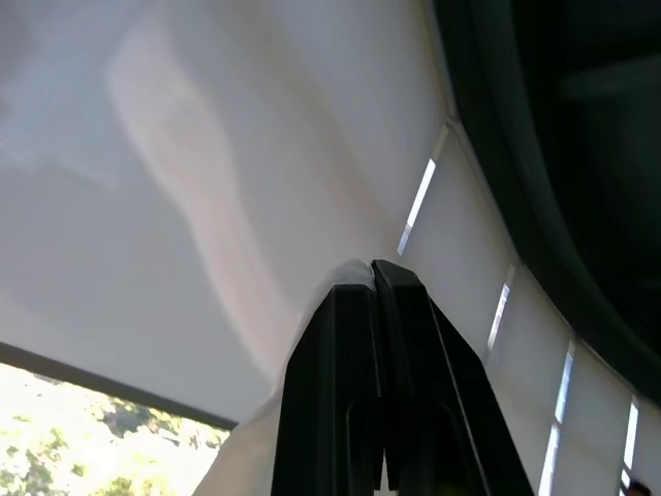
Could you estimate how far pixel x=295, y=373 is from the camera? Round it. The estimated depth of pixel x=295, y=373 from the camera is 0.07 m.
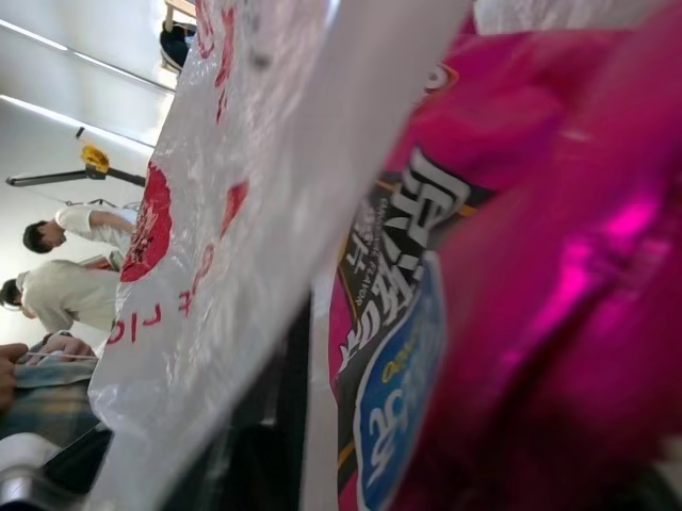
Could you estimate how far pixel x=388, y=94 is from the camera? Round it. The estimated depth of pixel x=388, y=94 from the camera is 0.08 m.
